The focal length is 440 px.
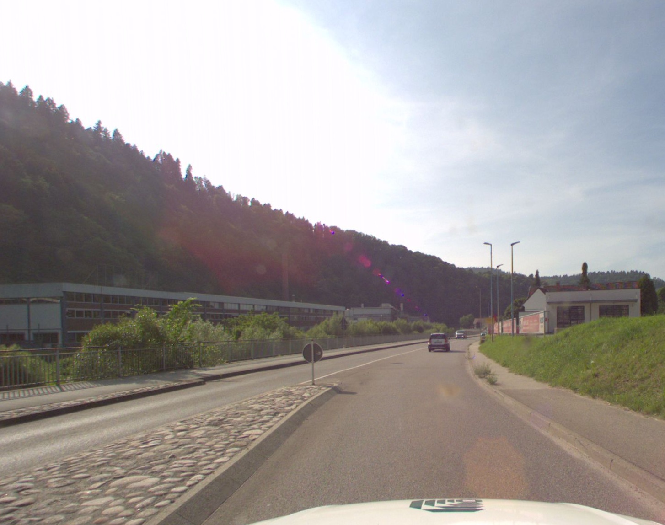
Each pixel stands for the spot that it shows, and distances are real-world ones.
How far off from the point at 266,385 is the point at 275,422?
8882 millimetres

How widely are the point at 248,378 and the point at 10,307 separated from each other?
7444 centimetres

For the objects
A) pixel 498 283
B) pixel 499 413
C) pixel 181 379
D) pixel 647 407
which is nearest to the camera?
pixel 647 407

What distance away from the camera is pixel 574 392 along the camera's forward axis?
8.59 m

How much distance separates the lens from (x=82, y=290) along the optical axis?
7926 centimetres

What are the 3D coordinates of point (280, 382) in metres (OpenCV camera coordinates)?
(-1.80, 4.40, 16.92)

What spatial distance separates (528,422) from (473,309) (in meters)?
36.0

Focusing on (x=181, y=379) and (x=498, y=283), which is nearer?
(x=181, y=379)

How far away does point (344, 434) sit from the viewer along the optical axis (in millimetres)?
6934

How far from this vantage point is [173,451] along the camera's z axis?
599 cm

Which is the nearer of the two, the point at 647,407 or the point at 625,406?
the point at 647,407

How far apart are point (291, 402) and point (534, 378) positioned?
279 inches

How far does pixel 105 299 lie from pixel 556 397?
92.0 metres

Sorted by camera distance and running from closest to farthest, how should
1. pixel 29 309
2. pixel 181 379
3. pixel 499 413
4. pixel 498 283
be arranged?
pixel 499 413 → pixel 181 379 → pixel 498 283 → pixel 29 309

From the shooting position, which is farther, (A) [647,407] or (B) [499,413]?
(B) [499,413]

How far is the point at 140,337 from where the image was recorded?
2039 cm

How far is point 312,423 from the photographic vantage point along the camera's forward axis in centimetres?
807

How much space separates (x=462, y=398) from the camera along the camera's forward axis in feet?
32.6

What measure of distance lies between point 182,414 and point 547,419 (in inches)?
315

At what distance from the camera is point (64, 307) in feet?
252

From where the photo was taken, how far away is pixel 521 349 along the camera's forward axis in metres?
18.0

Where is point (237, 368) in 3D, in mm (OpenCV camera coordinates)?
(-4438, 5233, 23146)

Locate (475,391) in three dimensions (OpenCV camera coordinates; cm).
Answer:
(377, 332, 1089)
